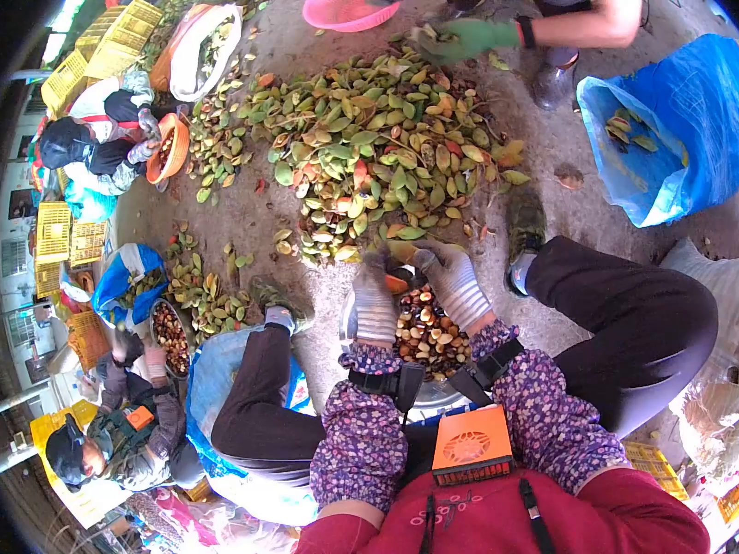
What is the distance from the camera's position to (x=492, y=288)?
621 mm

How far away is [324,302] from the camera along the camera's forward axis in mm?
779

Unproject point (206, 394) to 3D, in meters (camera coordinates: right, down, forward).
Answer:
(-0.481, 0.331, 0.675)

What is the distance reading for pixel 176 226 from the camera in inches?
39.38

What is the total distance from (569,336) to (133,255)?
5.444 ft

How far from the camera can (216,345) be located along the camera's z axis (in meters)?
0.742

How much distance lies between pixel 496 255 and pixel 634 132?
0.533m

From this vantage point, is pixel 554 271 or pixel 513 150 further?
pixel 513 150

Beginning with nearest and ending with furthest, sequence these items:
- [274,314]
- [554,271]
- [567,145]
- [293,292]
[554,271]
[567,145]
[274,314]
[293,292]

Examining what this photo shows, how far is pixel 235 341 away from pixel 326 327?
0.967ft

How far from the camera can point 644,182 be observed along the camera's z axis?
1.338ft

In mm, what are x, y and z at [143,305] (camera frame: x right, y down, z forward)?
(-1056, 113, 1001)

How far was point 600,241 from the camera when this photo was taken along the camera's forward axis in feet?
1.677

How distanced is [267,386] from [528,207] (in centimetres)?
66.0

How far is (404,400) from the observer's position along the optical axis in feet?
1.193

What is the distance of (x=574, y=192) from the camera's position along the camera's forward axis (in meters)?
0.523

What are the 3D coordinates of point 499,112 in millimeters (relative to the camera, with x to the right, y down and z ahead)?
(305, -404, 552)

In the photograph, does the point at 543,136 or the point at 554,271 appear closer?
the point at 554,271

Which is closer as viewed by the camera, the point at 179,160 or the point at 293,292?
the point at 293,292

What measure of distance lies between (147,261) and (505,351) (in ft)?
4.383

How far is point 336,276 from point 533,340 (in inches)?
20.82

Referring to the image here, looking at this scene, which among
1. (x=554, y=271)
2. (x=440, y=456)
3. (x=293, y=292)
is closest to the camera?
(x=440, y=456)

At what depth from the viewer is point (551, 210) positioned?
54.9 centimetres
